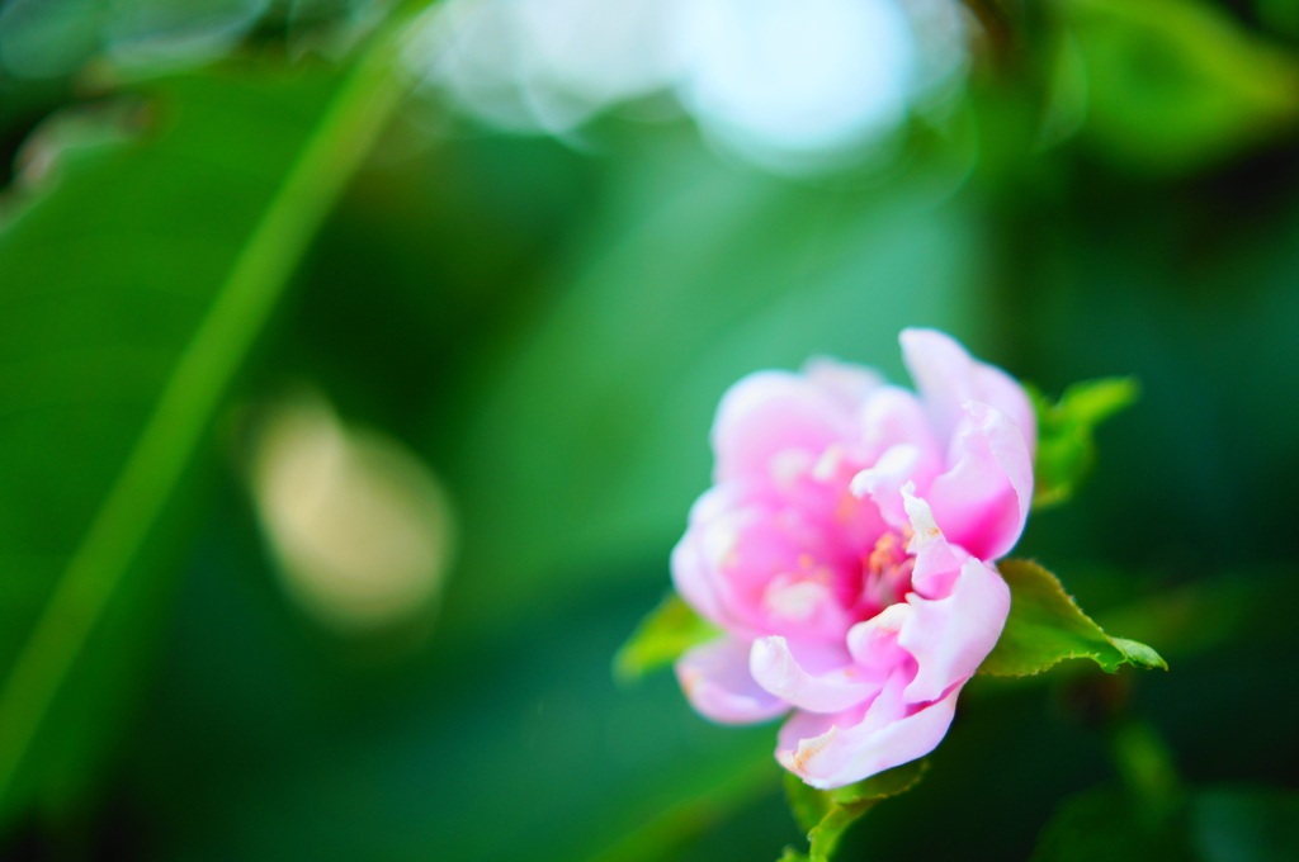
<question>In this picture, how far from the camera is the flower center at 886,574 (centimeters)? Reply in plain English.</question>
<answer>The depth of the flower center at 886,574 is 17.6 centimeters.</answer>
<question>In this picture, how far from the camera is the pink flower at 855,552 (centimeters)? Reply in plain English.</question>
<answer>The depth of the pink flower at 855,552 is 18.6 centimeters.</answer>
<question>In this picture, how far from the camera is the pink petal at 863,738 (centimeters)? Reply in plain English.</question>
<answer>The depth of the pink petal at 863,738 is 15.4 centimeters.</answer>
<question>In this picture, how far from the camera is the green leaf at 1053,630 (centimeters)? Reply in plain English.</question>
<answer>The depth of the green leaf at 1053,630 is 16.3 centimeters.</answer>
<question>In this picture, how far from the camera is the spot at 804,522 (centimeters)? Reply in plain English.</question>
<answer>The depth of the spot at 804,522 is 18.8 centimeters.</answer>
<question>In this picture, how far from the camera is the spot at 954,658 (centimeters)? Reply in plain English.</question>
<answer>The depth of the spot at 954,658 is 15.4 centimeters.</answer>
